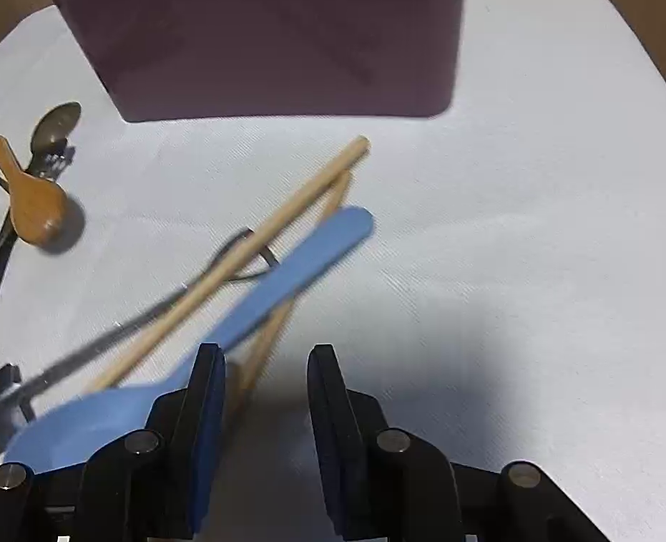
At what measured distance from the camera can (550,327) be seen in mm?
136

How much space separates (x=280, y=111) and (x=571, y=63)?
172 mm

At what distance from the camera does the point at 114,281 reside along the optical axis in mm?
159

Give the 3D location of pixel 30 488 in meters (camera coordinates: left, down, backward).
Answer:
(0.053, 0.041, -0.059)

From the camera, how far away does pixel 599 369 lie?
127 millimetres

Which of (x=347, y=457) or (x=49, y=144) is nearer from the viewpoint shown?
(x=347, y=457)

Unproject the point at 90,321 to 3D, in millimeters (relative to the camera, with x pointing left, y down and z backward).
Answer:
(92, 21, -149)

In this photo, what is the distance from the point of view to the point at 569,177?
16.7 cm

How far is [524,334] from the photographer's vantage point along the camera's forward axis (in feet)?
0.45

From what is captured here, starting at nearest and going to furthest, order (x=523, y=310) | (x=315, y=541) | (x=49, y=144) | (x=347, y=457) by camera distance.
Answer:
1. (x=347, y=457)
2. (x=315, y=541)
3. (x=523, y=310)
4. (x=49, y=144)

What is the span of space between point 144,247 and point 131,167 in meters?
0.05

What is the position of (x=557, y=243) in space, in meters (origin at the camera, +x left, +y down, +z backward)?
(-0.086, -0.009, -0.152)

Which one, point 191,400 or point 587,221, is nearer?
point 191,400

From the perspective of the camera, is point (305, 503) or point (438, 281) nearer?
point (305, 503)

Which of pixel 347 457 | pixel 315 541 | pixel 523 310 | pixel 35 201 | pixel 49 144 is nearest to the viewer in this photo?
pixel 347 457

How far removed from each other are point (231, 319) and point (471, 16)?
23.4 centimetres

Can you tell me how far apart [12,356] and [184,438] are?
0.389ft

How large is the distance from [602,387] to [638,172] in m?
0.11

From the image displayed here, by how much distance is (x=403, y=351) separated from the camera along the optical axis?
13.7cm

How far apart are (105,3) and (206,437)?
17.4 cm

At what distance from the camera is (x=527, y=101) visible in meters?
0.19

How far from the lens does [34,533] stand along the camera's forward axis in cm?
5.4

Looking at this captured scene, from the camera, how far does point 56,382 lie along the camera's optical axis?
137mm
